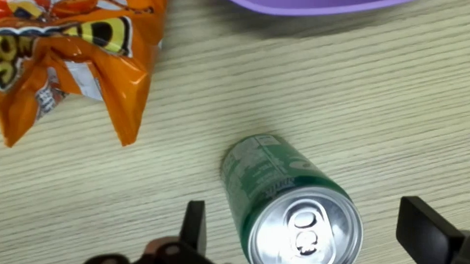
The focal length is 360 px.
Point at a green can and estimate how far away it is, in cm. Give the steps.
Position in the image: (266, 177)
Opposite edges: (235, 226), (346, 192)
Size in pixels = √((346 − 235)² + (226 − 192)²) = 116 px
Physical size ≈ 5.3 cm
Distance from the camera = focal length × physical size ÷ size in pixels = 360 × 5.3 ÷ 116 = 16.4 cm
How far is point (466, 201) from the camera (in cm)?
29.8
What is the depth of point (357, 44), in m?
0.240
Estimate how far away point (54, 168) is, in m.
0.236
